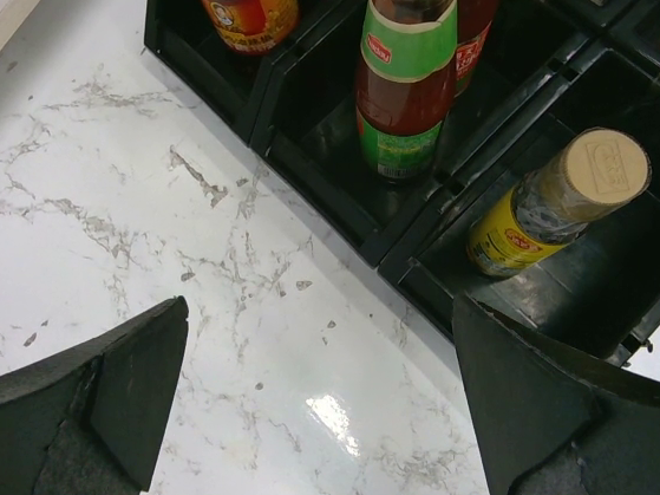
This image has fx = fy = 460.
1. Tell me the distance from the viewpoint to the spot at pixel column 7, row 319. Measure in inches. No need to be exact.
It's about 13 in away.
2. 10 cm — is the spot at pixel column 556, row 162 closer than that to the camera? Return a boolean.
False
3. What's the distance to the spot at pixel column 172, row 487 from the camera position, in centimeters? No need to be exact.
I'd say 30 cm.
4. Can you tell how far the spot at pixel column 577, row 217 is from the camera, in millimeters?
The camera is 177 mm from the spot at pixel column 577, row 217.
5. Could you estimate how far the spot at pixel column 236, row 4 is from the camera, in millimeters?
Estimated at 265 mm.
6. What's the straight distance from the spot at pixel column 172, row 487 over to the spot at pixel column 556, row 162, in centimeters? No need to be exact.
About 30 cm, straight-line.
